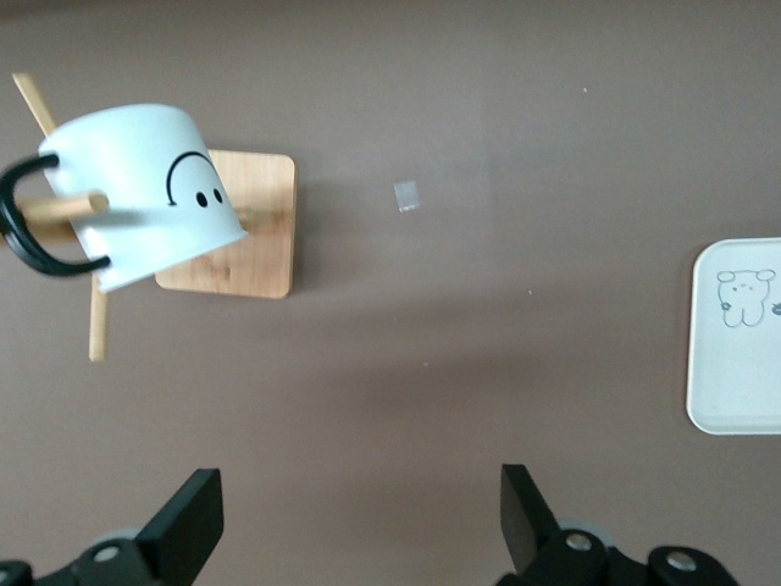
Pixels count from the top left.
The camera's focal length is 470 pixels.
Query: move needed by the fingertips to reach the cup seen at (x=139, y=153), gripper frame
Don't use digits.
Result: Left: thirteen centimetres, then up: fourteen centimetres, then forward: eleven centimetres.
Query: you need to point at the black loop handle - up or down in your camera picture?
Result: Up.
Query: Gripper needs to go left or right to reach the black loop handle?
Result: Left.
